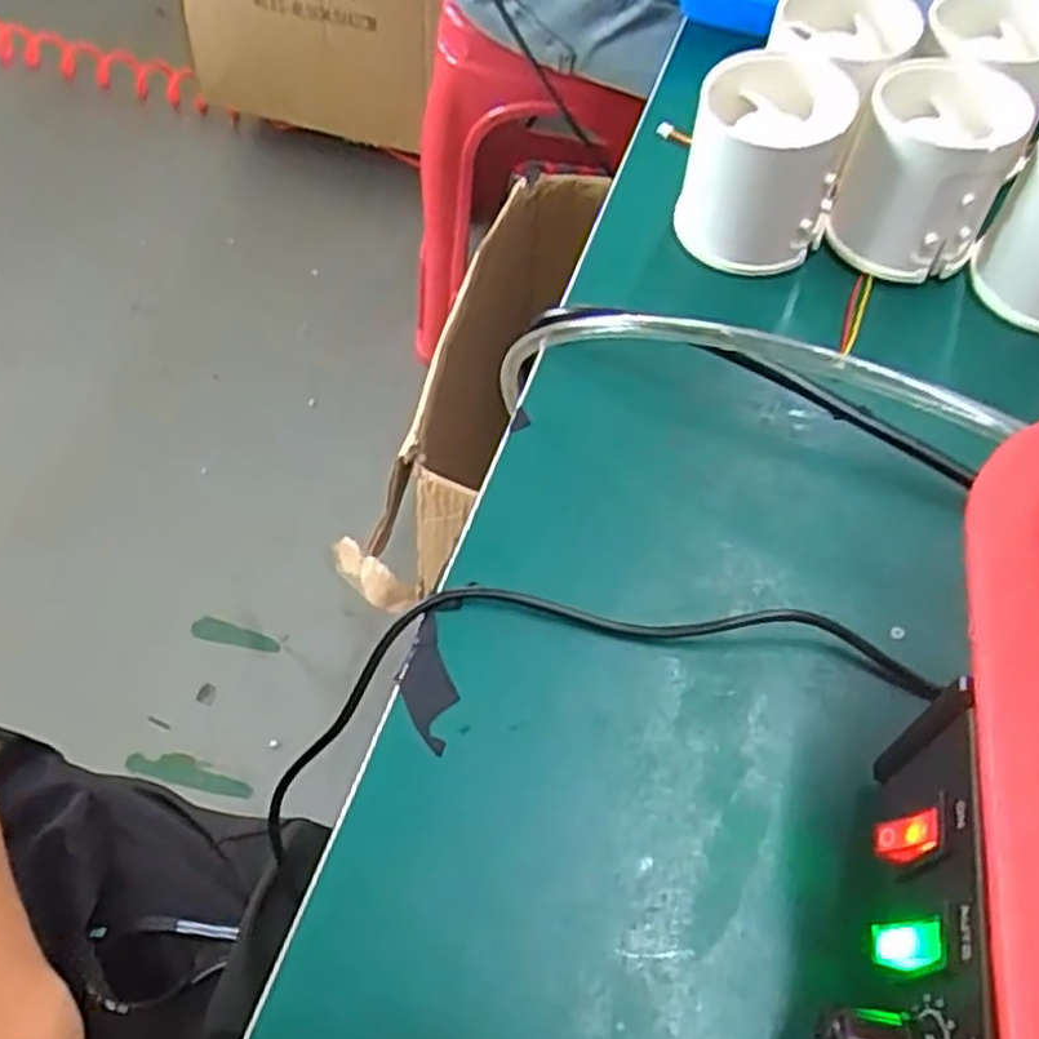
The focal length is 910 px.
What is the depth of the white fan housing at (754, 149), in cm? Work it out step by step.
Edges: (788, 52), (738, 276)
Actual size ≈ 8.3 cm
Size in the image = √((788 − 738)² + (276 − 52)²) = 230 px
Depth = focal length × actual size ÷ size in the image = 910 × 8.3 ÷ 230 = 32.8 cm
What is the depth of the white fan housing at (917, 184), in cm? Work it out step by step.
Edges: (971, 61), (883, 280)
Actual size ≈ 8.4 cm
Size in the image = √((971 − 883)² + (280 − 61)²) = 236 px
Depth = focal length × actual size ÷ size in the image = 910 × 8.4 ÷ 236 = 32.4 cm
